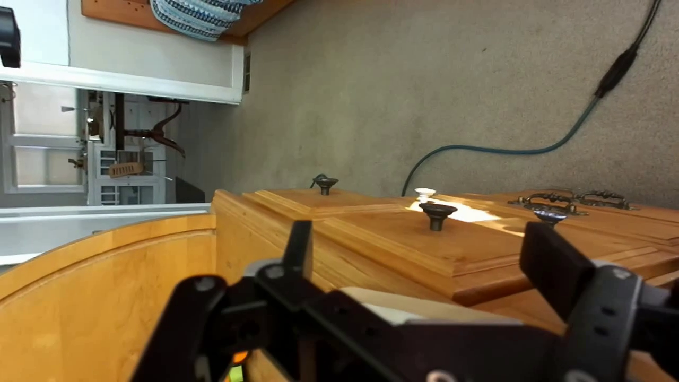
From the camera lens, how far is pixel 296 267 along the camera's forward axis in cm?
12.1

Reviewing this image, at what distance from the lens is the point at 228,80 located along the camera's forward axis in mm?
3060

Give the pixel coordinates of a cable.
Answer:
[493,150]

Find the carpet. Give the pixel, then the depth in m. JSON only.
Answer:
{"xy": [344, 95], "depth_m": 1.683}

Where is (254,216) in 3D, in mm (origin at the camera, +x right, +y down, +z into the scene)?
(-83, 23, 368)

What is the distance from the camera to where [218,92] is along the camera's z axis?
3020 millimetres

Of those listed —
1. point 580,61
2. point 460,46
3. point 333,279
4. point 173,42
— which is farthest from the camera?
point 173,42

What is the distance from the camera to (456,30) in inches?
44.24

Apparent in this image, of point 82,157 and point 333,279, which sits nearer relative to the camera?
point 333,279

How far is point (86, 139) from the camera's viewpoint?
17.472 ft

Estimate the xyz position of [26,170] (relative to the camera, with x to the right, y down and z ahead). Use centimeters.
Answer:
(-412.5, -28.5, 509.3)

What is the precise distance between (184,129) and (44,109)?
169.5cm

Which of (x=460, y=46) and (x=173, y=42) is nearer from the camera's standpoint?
(x=460, y=46)

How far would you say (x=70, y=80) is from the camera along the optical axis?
8.335 feet

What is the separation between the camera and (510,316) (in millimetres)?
183

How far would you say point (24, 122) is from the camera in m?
4.940

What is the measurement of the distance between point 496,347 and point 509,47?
1.043m

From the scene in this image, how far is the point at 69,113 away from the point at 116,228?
5.927 m

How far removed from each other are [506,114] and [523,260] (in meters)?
0.918
